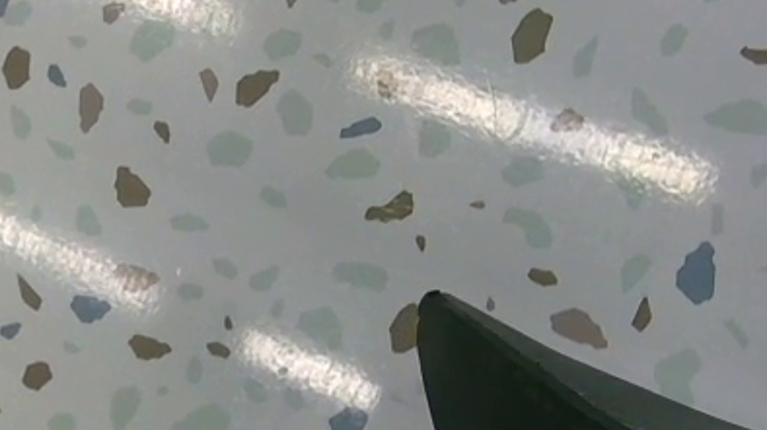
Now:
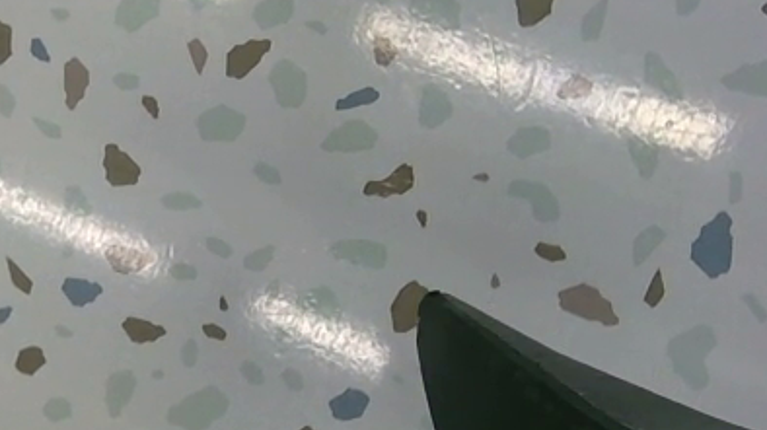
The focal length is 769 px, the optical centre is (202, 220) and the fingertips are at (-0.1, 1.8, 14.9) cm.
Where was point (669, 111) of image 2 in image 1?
[655, 145]
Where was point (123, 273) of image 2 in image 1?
[131, 291]
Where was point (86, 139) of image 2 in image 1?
[99, 161]
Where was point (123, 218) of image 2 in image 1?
[132, 238]
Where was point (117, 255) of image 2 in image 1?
[126, 274]
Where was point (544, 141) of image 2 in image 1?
[537, 171]
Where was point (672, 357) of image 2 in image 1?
[659, 379]
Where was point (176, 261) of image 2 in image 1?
[183, 281]
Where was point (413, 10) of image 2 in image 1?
[414, 46]
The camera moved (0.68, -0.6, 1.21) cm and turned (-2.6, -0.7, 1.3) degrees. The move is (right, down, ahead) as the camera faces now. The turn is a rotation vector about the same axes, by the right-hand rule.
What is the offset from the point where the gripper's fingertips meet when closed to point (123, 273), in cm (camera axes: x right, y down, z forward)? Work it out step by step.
In image 1: (131, 291)
Lens distortion: small
Without the rotation = (131, 291) rotated by (2.6, 0.7, -1.3) degrees = (142, 257)
Disparity in x = 142 - 123 = 19 px
Pixels from centre = 142 - 202 = -60 px
Depth = (focal length * move right - pixels from centre * move ahead) / disparity = (769 * 0.68 - (-60) * 1.21) / 19 = (522.92 - (-72.6)) / 19 = 595.52 / 19 = 31.3 cm
Right of the camera = (x - centre x) * depth / focal length = (123 - 202) * 31.3 / 769 = -3.2 cm
Down from the camera = (y - centre y) * depth / focal length = (273 - 220) * 31.3 / 769 = 2.2 cm
From the fingertips = (right, down, depth) - fingertips = (-3.2, 2.2, 31.3) - (-0.1, 1.8, 14.9) = (-3.1, 0.4, 16.4) cm
If I closed now, would that point be between the fingertips? no
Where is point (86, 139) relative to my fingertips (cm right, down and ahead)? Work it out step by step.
In image 1: (99, 161)
Lens distortion: small
Without the rotation = (99, 161) rotated by (2.6, 0.7, -1.3) degrees = (106, 128)
Disparity in x = 106 - 86 = 20 px
Pixels from centre = 106 - 202 = -96 px
Depth = (focal length * move right - pixels from centre * move ahead) / disparity = (769 * 0.68 - (-96) * 1.21) / 20 = (522.92 - (-116.16)) / 20 = 639.08 / 20 = 32.0 cm
Right of the camera = (x - centre x) * depth / focal length = (86 - 202) * 32.0 / 769 = -4.8 cm
Down from the camera = (y - centre y) * depth / focal length = (139 - 220) * 32.0 / 769 = -3.4 cm
From the fingertips = (right, down, depth) - fingertips = (-4.8, -3.4, 32.0) - (-0.1, 1.8, 14.9) = (-4.7, -5.2, 17.1) cm
If I closed now, would that point be between the fingertips? no
